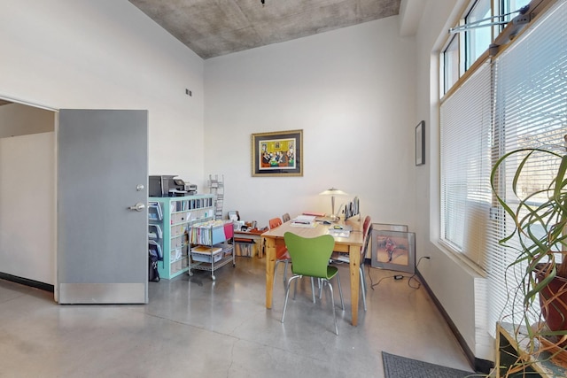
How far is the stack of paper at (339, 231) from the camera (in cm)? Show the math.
Edge pixels: (328, 230), (351, 231)
Real span ≈ 25.8 cm
Span in pixels = √((351 - 328)² + (231 - 230)²) = 23 px
Focal length ≈ 220 px
Distance from the camera = focal length · real span / span in pixels = 220 · 25.8 / 23 = 246.8 cm
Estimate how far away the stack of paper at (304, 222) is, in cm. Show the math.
Edge pixels: (291, 220), (315, 222)
Real span ≈ 32.5 cm
Span in pixels = √((315 - 291)² + (222 - 220)²) = 24 px
Distance from the camera = focal length · real span / span in pixels = 220 · 32.5 / 24 = 297.9 cm
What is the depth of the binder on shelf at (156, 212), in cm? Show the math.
Edge pixels: (156, 201), (156, 220)
Real span ≈ 26.8 cm
Span in pixels = 220 - 201 = 19 px
Distance from the camera = focal length · real span / span in pixels = 220 · 26.8 / 19 = 310.3 cm
